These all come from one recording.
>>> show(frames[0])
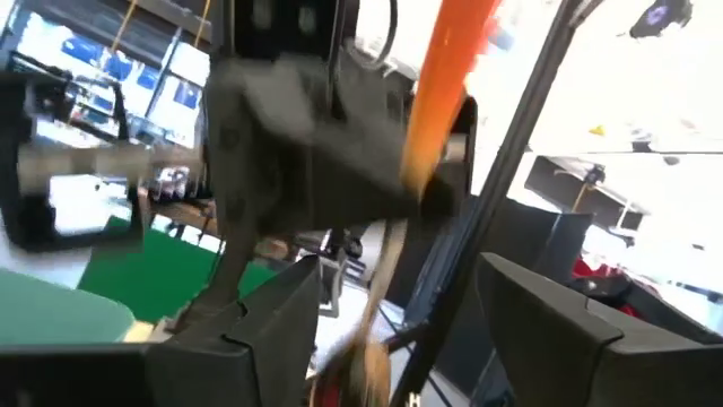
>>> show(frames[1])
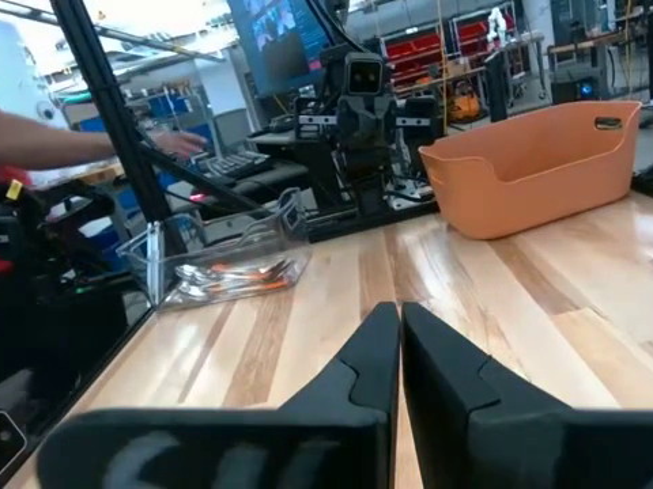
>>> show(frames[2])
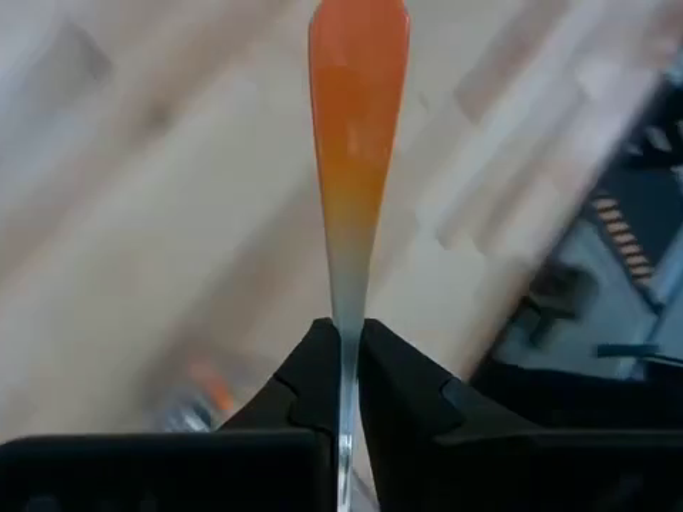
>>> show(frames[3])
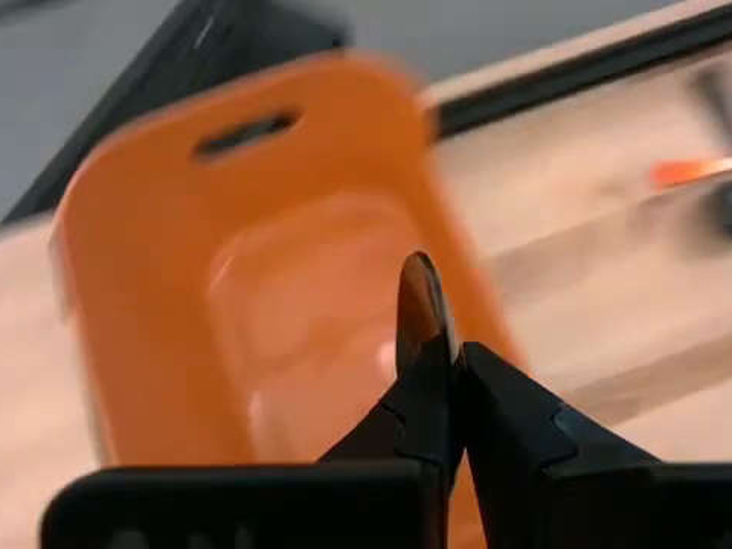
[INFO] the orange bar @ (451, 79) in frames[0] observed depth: 0.065 m.
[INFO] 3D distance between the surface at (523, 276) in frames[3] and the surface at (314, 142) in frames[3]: 0.163 m.
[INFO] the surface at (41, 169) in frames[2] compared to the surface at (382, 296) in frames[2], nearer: The surface at (41, 169) in frames[2].
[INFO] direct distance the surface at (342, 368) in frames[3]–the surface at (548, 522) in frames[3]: 0.276 m.
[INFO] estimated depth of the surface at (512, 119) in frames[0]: 0.630 m.
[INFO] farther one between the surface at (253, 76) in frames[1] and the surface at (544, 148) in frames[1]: The surface at (253, 76) in frames[1].
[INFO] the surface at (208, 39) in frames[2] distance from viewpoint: 0.297 m.
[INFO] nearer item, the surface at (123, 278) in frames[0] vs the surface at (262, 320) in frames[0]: The surface at (262, 320) in frames[0].
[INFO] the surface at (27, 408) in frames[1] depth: 0.458 m.
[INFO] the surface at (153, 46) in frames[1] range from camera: 4.368 m.
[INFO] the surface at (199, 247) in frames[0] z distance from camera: 1.689 m.
